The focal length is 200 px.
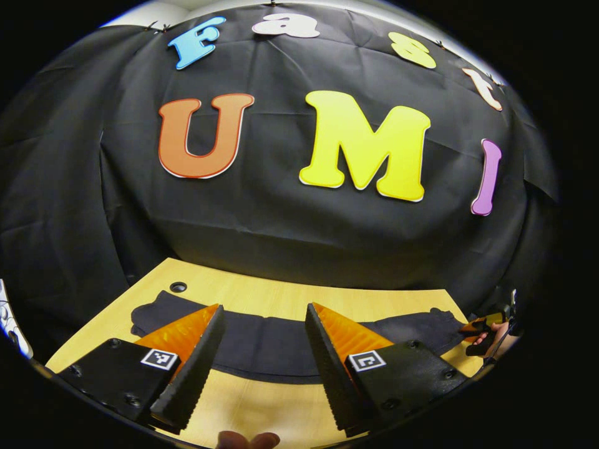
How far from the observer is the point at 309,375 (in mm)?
288

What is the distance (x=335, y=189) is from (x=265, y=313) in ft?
1.383

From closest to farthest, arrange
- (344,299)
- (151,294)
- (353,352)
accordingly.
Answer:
(353,352) → (151,294) → (344,299)

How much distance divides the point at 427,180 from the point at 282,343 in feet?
2.059

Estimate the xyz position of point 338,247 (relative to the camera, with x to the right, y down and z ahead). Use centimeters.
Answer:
(11.4, 7.4, 56.6)

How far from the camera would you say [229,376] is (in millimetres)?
263

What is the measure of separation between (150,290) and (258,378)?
1.383ft

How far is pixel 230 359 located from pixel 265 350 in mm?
80

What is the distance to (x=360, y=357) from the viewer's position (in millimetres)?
69

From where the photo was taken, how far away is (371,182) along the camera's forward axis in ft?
1.642

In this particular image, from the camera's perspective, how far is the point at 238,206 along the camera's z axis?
528 millimetres

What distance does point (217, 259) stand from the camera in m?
0.615

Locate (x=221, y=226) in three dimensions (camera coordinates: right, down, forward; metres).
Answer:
(-0.223, 0.007, 0.545)

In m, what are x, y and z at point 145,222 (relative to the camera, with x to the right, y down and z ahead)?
(-0.548, -0.010, 0.560)

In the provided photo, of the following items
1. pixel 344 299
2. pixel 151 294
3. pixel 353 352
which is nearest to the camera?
pixel 353 352

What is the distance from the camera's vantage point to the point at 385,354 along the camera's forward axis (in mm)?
68

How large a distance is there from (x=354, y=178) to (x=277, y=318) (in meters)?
0.461

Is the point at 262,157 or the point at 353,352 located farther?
the point at 262,157

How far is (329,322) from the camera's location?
4.53 inches

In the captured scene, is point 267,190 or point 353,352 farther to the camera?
point 267,190

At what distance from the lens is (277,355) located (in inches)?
13.27

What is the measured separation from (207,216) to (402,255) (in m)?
0.627

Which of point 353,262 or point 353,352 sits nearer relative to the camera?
point 353,352
